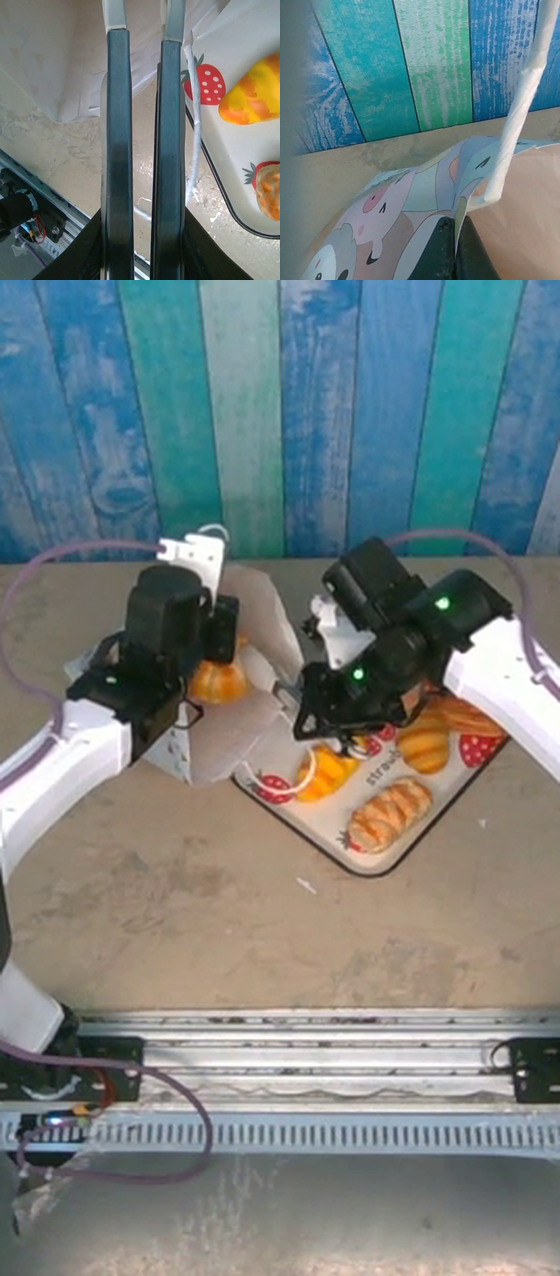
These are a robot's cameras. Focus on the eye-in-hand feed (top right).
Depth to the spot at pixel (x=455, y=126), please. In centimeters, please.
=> Maybe 48.5 cm.
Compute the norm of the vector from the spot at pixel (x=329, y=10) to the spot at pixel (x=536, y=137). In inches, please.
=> Somewhere around 13.4 in.
